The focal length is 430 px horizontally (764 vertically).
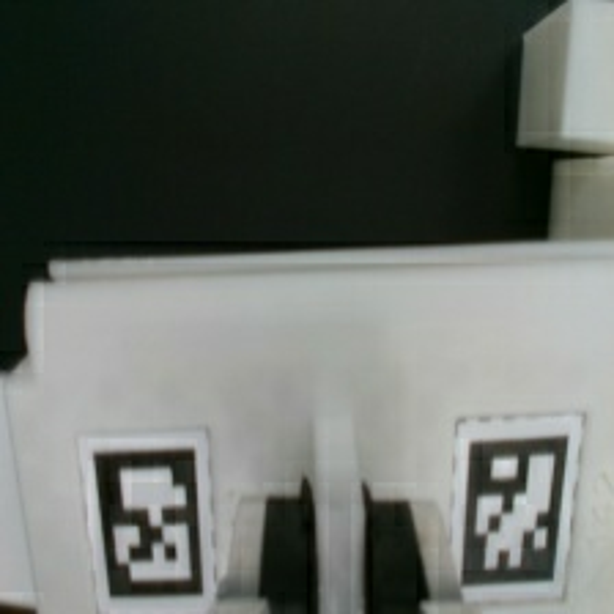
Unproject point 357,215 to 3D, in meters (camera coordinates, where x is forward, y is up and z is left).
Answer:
(0.150, 0.017, -0.016)

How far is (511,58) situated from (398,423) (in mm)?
82

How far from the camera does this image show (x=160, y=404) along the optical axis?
11.3 centimetres

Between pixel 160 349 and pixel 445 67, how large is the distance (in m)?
0.104

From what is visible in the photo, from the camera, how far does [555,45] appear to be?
0.404ft

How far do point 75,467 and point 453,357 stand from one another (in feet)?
0.333

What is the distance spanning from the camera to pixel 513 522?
0.120 m

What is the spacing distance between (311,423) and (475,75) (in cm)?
8.8

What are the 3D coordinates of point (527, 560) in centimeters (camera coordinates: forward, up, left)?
(12.2, -4.1, -6.1)

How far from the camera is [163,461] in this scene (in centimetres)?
11.6

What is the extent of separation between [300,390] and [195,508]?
0.035m

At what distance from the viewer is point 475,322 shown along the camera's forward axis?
110mm

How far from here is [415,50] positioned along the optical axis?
14.5 cm

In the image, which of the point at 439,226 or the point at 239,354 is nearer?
the point at 239,354

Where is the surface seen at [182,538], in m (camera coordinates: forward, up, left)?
(0.120, -0.037, 0.036)

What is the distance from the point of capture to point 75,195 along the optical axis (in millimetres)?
154

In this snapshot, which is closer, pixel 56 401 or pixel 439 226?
pixel 56 401

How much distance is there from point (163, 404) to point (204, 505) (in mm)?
20

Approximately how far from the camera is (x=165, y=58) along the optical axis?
0.486 ft

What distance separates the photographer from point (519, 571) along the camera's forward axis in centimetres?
12.3

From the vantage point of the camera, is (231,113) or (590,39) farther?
(231,113)
